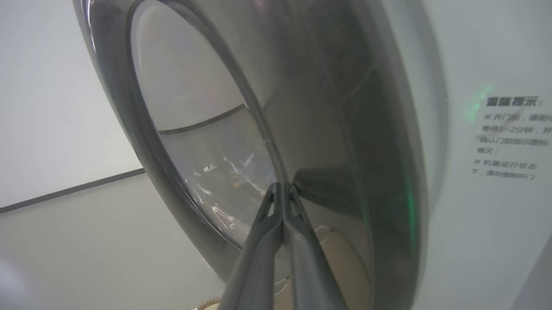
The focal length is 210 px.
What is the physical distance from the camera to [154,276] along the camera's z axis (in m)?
0.727

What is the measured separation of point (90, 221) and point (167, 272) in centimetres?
71.9

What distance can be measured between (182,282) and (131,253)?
0.352 m

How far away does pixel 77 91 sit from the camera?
4.372 ft

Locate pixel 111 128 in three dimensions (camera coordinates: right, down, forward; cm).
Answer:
(-115.2, -30.4, 147.5)

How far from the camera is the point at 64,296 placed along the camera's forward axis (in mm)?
739

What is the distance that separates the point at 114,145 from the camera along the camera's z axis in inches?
59.83

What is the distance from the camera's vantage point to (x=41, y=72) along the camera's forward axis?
1.230m

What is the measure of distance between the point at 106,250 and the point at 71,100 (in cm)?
111.1

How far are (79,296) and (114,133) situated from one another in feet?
3.766

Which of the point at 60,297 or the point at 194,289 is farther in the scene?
the point at 60,297

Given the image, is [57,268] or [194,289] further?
[57,268]

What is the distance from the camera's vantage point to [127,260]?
834 mm

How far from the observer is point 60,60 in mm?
1233

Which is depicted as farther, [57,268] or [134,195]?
[134,195]

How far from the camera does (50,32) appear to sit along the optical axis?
3.792 feet

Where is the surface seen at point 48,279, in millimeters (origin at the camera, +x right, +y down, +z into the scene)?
(-914, 437, 805)
